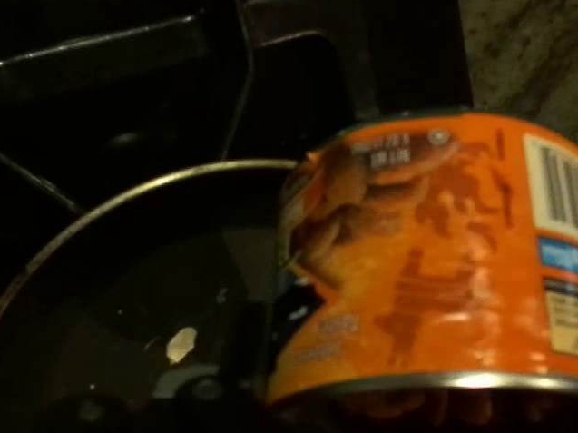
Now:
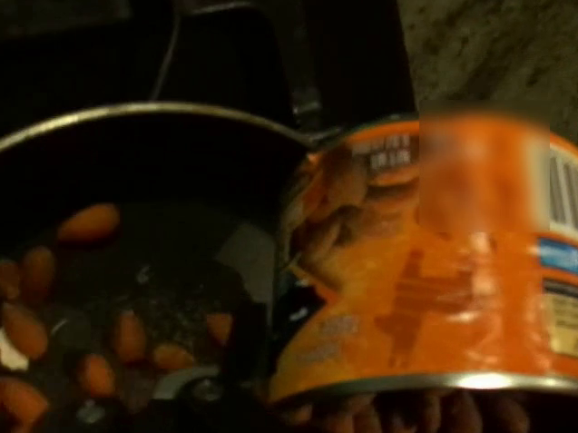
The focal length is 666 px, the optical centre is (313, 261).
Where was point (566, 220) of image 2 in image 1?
moved
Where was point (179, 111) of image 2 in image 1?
[254, 166]
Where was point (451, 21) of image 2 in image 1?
[513, 23]
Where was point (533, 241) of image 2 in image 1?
moved
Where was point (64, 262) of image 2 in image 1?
[156, 287]
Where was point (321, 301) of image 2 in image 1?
moved
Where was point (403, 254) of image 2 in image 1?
moved
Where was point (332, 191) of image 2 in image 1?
moved
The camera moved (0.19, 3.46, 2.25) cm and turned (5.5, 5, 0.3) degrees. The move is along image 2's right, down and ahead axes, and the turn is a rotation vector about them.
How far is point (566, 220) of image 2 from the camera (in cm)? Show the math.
In image 1: it moved, so can't triangulate
Depth ≈ 13.5 cm
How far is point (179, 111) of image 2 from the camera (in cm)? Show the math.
In image 1: (254, 166)
Lens distortion: small
With the camera's turn undone = (254, 166) rotated by (-5.5, -5, -0.3) degrees = (195, 230)
Parallax in y = 230 - 111 = 119 px
Pixels from centre = 230 - 261 = -31 px
Depth = (focal length * move down - pixels from centre * move ahead) / parallax = (666 * 3.46 - (-31) * 2.25) / 119 = (2304.36 - (-69.75)) / 119 = 2374.11 / 119 = 20.0 cm
